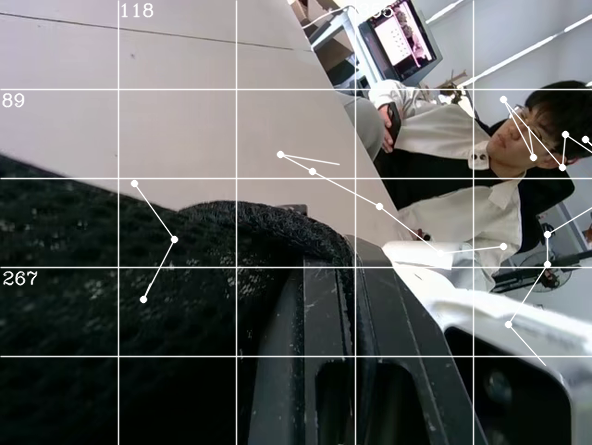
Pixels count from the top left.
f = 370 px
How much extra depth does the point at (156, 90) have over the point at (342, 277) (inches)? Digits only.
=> 6.9
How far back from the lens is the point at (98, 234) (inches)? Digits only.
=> 2.5
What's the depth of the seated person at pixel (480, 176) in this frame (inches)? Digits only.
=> 41.1
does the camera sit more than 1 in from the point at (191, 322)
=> Yes.
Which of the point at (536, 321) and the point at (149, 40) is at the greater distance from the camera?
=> point at (149, 40)
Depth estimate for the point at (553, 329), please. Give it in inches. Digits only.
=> 4.1
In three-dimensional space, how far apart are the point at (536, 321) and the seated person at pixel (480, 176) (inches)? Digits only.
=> 41.6
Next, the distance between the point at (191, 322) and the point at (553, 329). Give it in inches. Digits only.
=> 4.0
